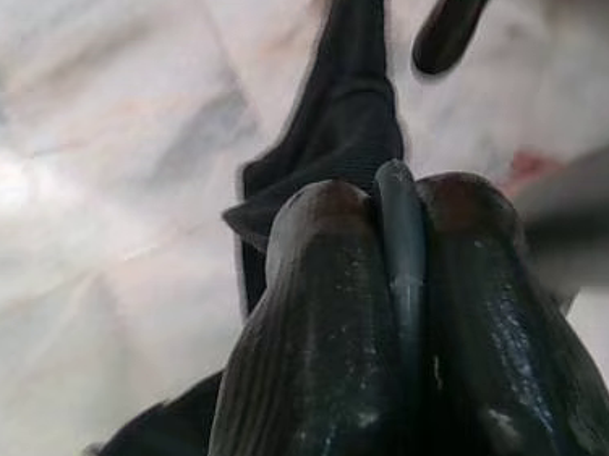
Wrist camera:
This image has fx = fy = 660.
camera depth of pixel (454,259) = 69 millimeters.
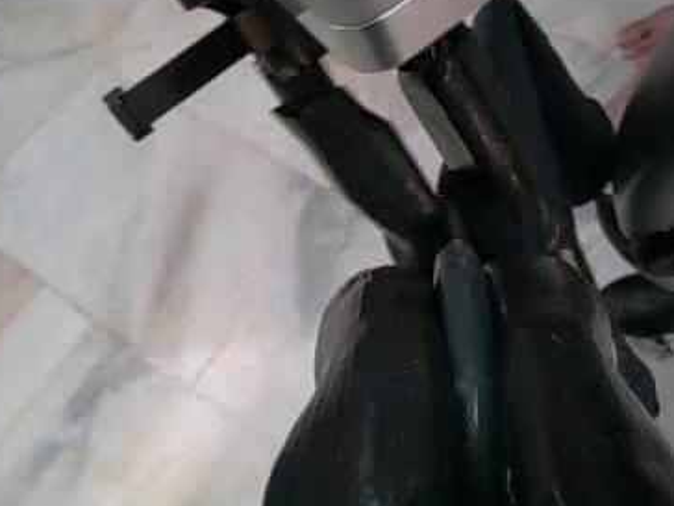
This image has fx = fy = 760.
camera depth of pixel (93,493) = 1022 millimeters.
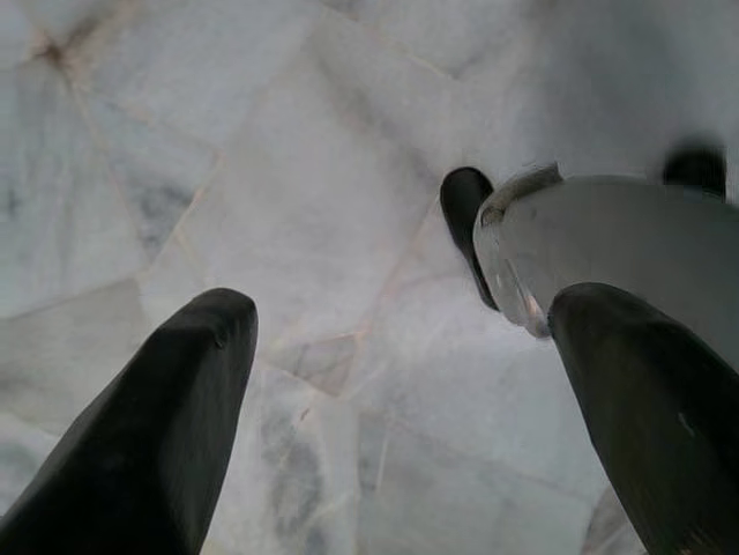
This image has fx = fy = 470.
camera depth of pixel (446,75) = 591 millimeters.
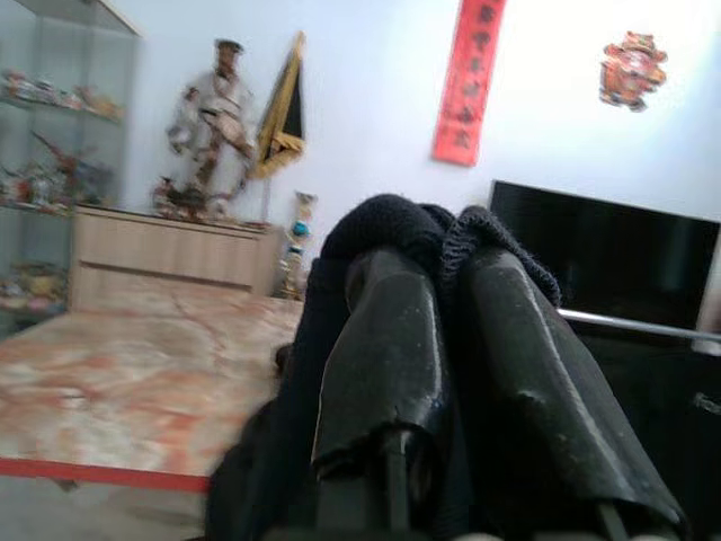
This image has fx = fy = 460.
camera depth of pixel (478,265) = 78 millimeters.
